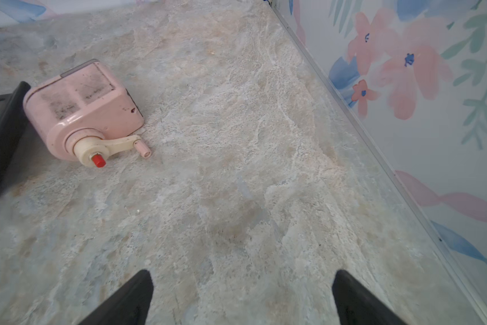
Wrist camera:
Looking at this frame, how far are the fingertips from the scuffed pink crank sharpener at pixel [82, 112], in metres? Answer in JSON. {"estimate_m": 0.205}
